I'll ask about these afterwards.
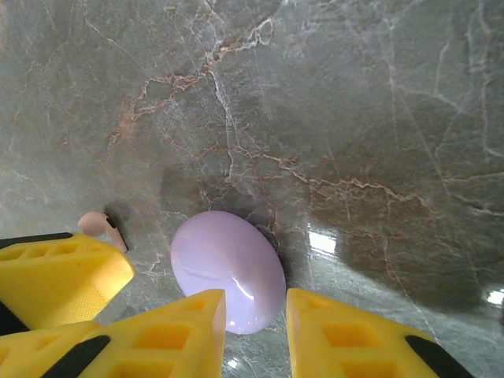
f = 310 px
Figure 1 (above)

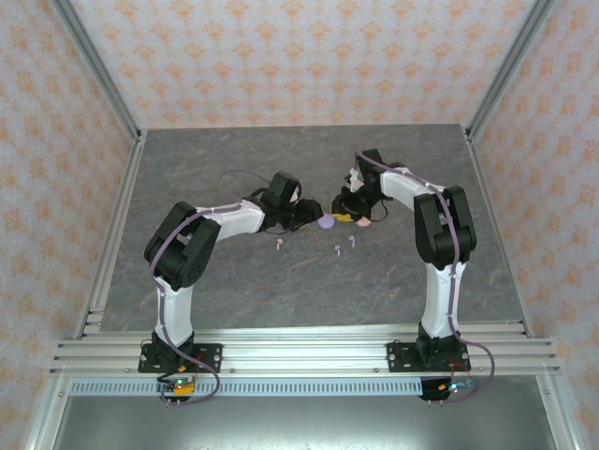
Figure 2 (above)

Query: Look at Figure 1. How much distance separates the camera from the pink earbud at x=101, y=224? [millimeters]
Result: 182 millimeters
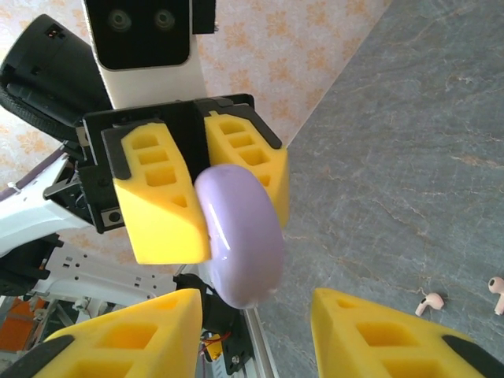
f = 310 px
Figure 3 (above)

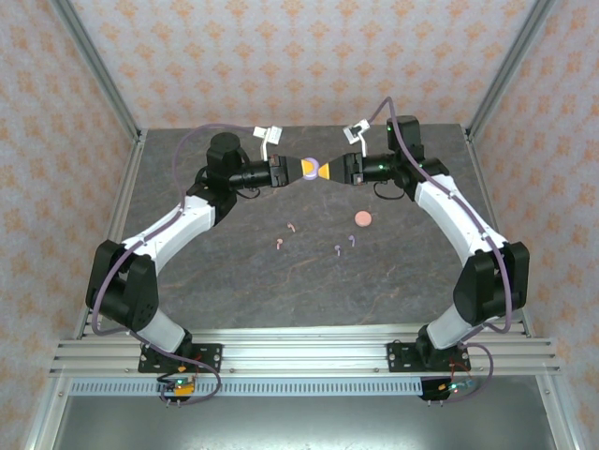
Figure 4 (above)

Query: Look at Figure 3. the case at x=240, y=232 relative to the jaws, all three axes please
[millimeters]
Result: 4 millimeters left / 24 millimeters up / 3 millimeters forward
